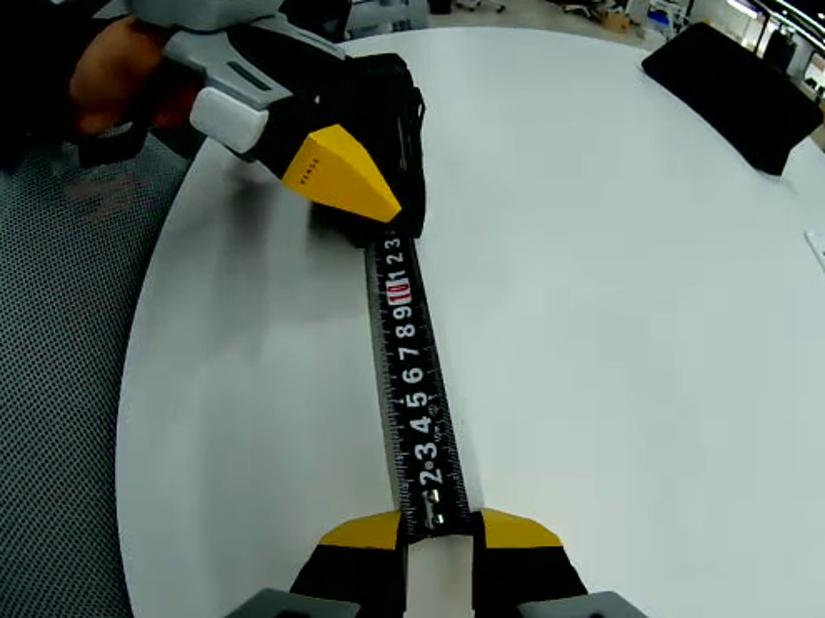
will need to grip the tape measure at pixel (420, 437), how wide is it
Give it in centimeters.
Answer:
Around 2.2 centimeters across.
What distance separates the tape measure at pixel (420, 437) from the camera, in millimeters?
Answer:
About 114 millimeters from the camera.
